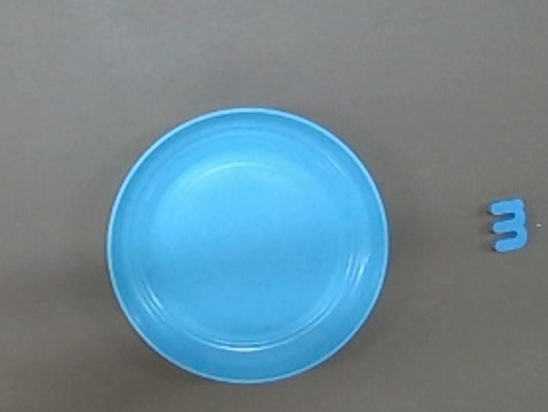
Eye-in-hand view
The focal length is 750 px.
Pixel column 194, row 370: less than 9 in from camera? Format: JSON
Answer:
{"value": false}
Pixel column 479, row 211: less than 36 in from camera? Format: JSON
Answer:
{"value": true}
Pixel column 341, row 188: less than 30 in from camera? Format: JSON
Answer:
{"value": true}
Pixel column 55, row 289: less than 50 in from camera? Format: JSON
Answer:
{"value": true}
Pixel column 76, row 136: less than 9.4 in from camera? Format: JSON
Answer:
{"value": false}
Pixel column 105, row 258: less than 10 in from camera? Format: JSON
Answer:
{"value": false}
